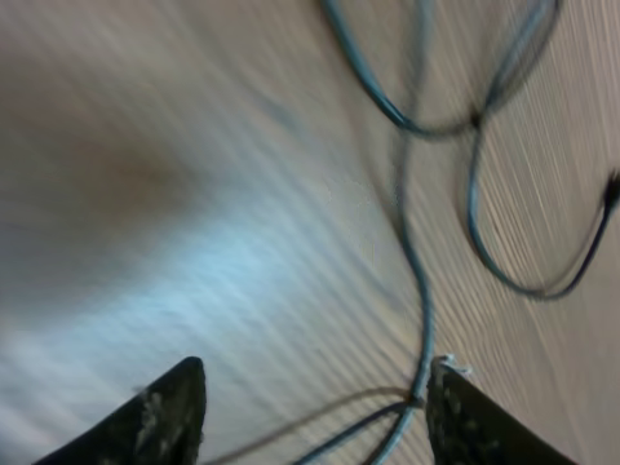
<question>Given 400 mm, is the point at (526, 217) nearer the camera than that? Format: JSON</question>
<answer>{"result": true}</answer>
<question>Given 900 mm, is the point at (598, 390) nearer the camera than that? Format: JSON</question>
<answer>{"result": true}</answer>
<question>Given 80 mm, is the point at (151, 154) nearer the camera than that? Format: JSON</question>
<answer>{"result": false}</answer>
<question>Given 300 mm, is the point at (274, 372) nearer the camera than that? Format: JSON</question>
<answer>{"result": true}</answer>
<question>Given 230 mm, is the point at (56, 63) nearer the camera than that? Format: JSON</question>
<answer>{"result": true}</answer>
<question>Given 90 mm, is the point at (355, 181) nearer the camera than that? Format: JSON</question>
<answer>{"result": false}</answer>
